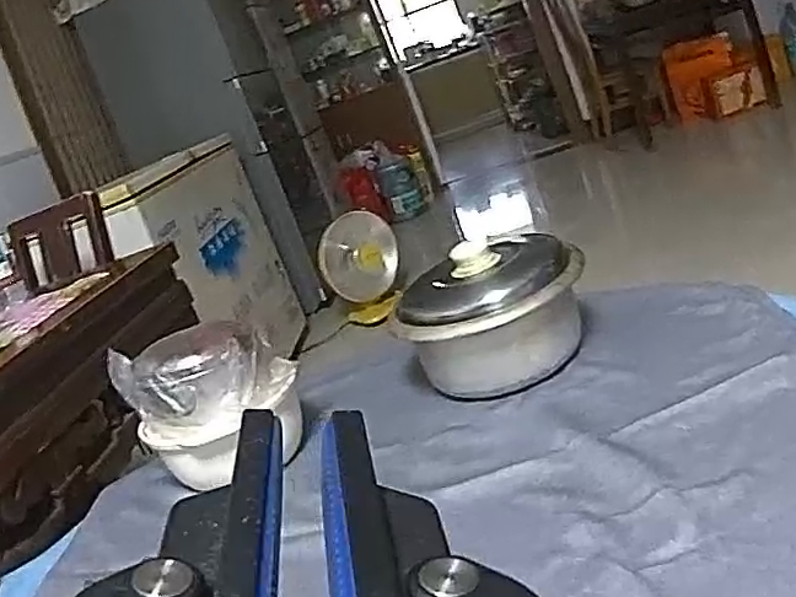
Is the width of the pot at (490, 322) too great for fingers that open to 240 mm? Answer in JSON.
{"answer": false}
Which way along the image's horizontal axis does the grey cloth at (708, 461) need to go to meet the pot at (490, 322)? Reply with left or right. Answer in JSON.
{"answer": "left"}
To put the grey cloth at (708, 461) at the pot at (490, 322), which way in the frame must it move? Answer with up or down. Answer in JSON.
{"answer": "up"}
